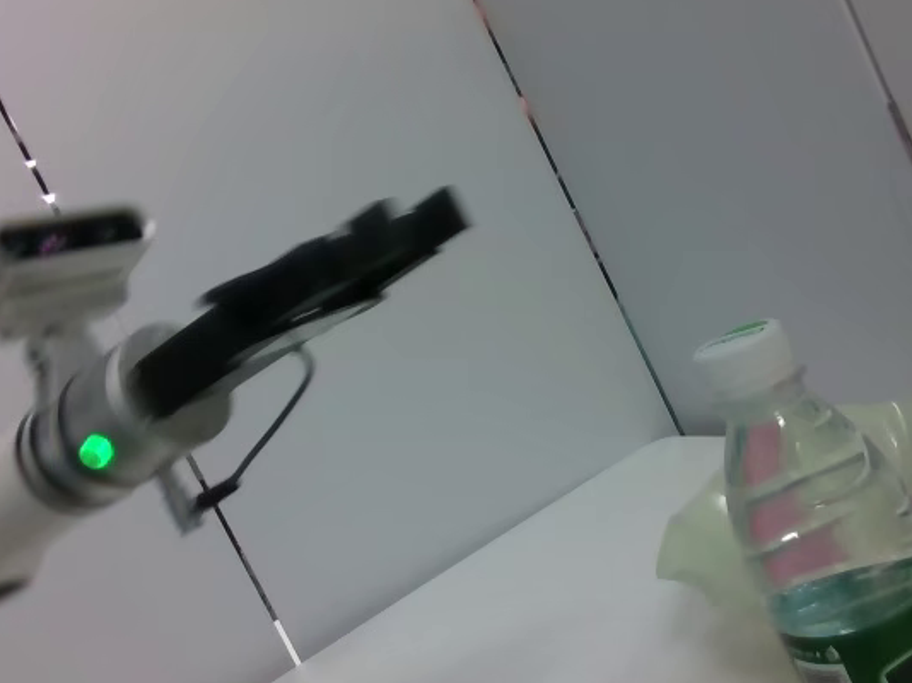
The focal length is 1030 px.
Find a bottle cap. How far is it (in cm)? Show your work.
Location: (747, 359)
Edges: (707, 380), (788, 340)
Span in the image = √((788 − 707)² + (380 − 340)²) = 90 px
Actual span ≈ 2.9 cm
Depth = focal length × actual span / span in the image = 1030 × 2.9 / 90 = 33.2 cm
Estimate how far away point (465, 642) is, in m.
0.722
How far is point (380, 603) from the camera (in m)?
0.886
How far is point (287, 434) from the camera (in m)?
0.869
